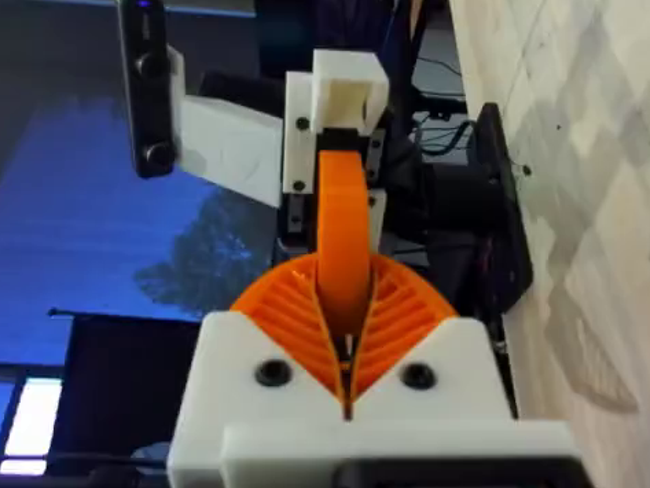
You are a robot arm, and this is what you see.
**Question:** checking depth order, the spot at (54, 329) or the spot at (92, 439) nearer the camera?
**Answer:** The spot at (92, 439).

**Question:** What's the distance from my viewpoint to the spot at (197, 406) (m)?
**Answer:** 0.13m.

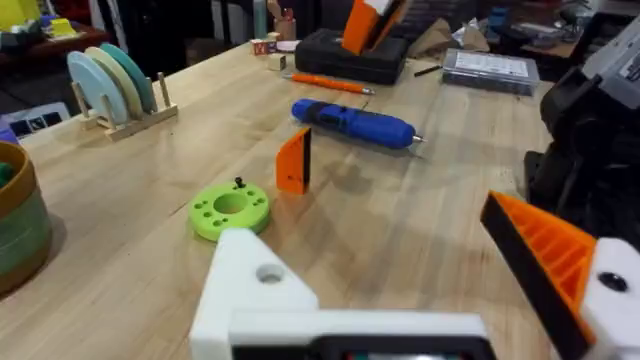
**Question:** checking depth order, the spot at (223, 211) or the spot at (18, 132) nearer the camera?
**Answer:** The spot at (223, 211).

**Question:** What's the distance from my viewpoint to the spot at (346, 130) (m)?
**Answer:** 0.57m.

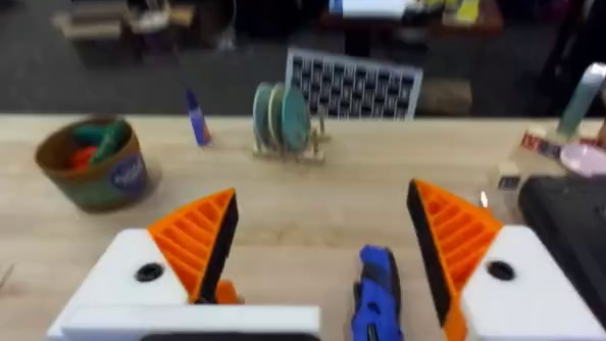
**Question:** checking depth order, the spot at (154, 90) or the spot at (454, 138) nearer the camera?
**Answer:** The spot at (454, 138).

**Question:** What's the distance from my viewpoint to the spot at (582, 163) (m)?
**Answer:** 0.59m.

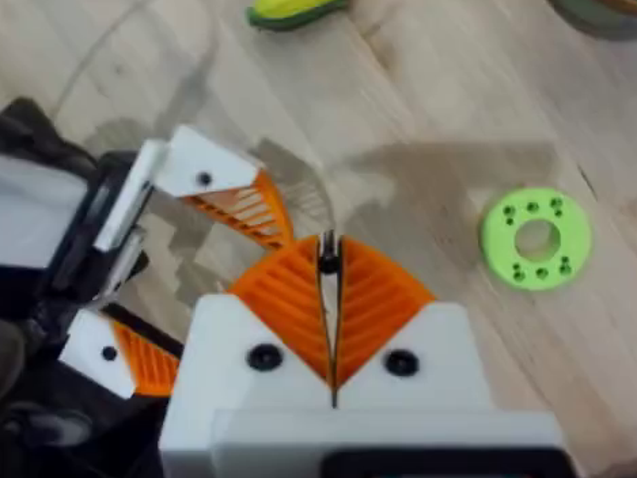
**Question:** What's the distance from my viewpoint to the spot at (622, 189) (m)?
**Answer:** 0.43m.

